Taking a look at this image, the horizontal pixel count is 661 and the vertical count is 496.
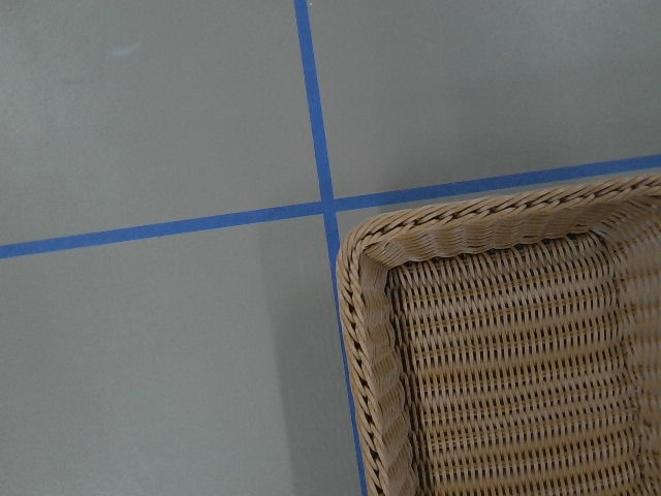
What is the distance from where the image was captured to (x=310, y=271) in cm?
37.3

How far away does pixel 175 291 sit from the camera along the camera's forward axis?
371mm

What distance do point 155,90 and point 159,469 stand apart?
0.29 metres

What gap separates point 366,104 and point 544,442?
0.954ft

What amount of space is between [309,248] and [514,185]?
0.17 meters

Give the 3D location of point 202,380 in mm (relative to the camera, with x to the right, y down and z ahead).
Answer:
(-99, 101, 370)

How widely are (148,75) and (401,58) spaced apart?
0.20 meters

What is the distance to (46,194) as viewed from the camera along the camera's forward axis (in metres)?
0.37

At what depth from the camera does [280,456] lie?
36.9 cm

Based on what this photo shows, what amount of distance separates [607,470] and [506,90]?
0.986 feet

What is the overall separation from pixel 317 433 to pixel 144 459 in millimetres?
135

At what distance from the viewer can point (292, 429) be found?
1.212 ft

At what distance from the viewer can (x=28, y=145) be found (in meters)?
0.37

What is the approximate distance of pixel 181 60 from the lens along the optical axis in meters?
0.38

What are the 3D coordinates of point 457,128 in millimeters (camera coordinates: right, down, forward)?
(99, -95, 376)

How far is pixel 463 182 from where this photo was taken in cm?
37.6

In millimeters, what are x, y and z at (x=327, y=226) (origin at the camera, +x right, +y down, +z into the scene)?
(-2, -18, 374)

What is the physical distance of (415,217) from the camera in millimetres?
311
